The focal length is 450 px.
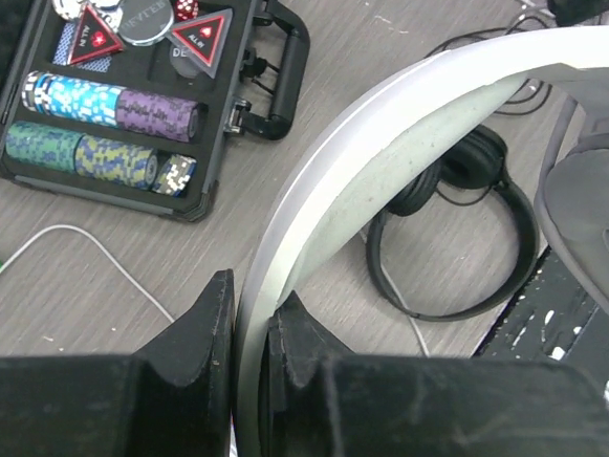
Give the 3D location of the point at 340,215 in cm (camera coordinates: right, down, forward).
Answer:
(0.9, -0.4, 12.6)

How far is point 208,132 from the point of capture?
1.352ft

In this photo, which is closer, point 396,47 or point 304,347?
point 304,347

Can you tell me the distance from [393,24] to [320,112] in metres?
0.128

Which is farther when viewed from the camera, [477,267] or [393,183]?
[477,267]

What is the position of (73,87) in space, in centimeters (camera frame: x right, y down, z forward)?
(-21.3, -13.0, 39.5)

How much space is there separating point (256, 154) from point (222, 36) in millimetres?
119

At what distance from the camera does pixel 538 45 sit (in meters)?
0.108

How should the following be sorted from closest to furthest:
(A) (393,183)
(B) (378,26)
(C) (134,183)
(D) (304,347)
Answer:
(D) (304,347), (A) (393,183), (C) (134,183), (B) (378,26)

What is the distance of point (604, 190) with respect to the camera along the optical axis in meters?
0.147

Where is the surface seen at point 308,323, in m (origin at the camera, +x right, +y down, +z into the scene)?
(0.001, 0.021, 0.099)

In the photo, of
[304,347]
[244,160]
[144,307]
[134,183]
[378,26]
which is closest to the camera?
[304,347]

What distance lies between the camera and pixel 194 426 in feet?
0.186

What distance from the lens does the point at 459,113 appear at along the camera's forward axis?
0.412 feet

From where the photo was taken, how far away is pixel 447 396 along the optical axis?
0.109 feet

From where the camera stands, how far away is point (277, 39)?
484 millimetres

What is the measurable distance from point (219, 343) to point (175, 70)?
1.330ft

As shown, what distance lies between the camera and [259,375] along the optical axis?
107 millimetres

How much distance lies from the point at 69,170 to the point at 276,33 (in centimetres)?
25.9

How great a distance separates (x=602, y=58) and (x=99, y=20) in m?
0.437

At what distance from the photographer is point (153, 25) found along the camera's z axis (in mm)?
420

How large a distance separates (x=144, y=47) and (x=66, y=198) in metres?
0.173

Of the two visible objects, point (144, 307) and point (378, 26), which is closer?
point (144, 307)
